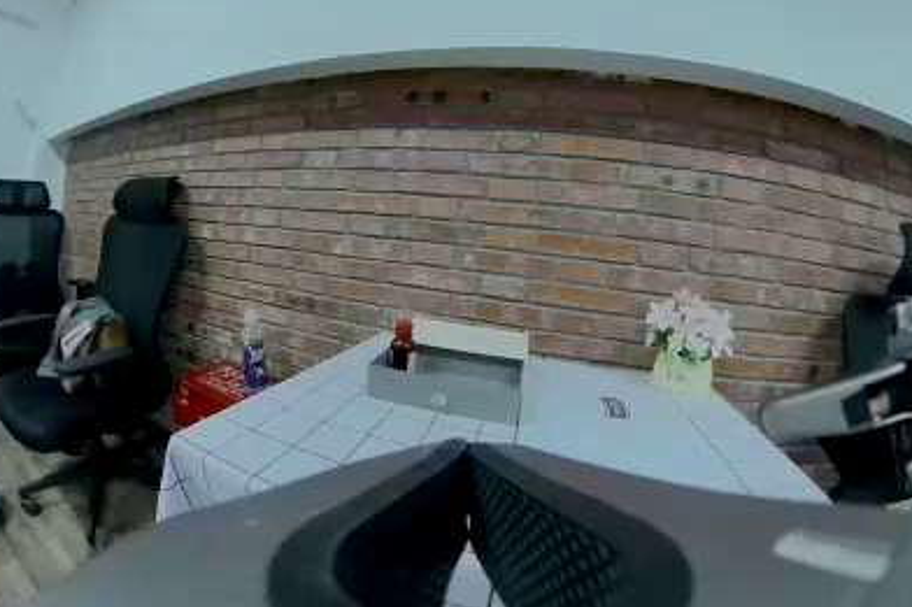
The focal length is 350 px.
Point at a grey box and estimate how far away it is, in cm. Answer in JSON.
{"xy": [445, 382], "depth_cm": 50.2}
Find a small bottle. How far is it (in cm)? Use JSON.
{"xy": [405, 352], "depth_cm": 58.6}
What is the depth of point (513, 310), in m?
0.83
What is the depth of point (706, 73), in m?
0.60
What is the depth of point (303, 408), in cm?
47.2
